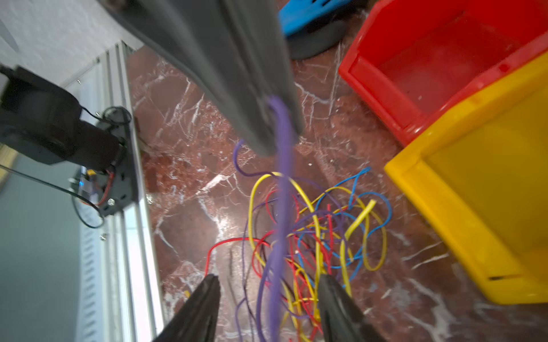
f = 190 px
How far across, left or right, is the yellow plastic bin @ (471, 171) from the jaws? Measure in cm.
19.7 cm right

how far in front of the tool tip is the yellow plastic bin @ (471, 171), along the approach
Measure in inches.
4.2 in

